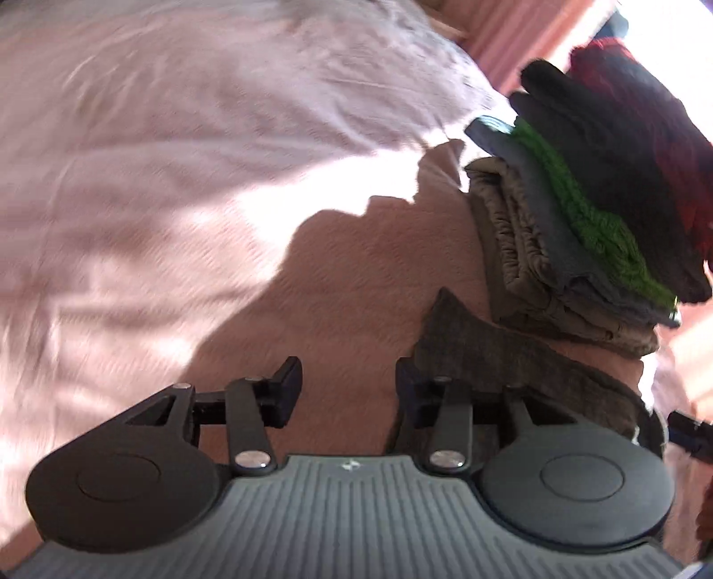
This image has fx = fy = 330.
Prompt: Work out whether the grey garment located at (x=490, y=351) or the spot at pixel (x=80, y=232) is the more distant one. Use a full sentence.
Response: Comparing how far the grey garment located at (x=490, y=351) and the spot at pixel (x=80, y=232) are from the camera, the farther is the grey garment located at (x=490, y=351).

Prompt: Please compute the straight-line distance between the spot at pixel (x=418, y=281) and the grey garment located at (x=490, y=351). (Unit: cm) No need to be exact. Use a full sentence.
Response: Measured point to point, the spot at pixel (x=418, y=281) and the grey garment located at (x=490, y=351) are 7 cm apart.

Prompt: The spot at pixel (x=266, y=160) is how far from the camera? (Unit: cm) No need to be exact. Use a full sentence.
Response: The distance between the camera and the spot at pixel (x=266, y=160) comes out to 21 cm.

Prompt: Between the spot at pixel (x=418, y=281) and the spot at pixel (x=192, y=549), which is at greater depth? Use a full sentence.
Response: As for the spot at pixel (x=418, y=281) and the spot at pixel (x=192, y=549), the farther away is the spot at pixel (x=418, y=281).

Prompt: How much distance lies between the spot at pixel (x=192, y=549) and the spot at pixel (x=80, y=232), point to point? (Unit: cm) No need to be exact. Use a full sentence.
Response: Between the spot at pixel (x=192, y=549) and the spot at pixel (x=80, y=232), the distance is 17 cm.

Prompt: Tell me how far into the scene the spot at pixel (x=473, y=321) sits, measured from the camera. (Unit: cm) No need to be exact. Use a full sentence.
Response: The camera sees the spot at pixel (x=473, y=321) at a depth of 22 cm.

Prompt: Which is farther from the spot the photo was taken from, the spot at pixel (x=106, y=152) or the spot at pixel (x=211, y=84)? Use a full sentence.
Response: Between the spot at pixel (x=106, y=152) and the spot at pixel (x=211, y=84), the one lying at greater depth is the spot at pixel (x=211, y=84).

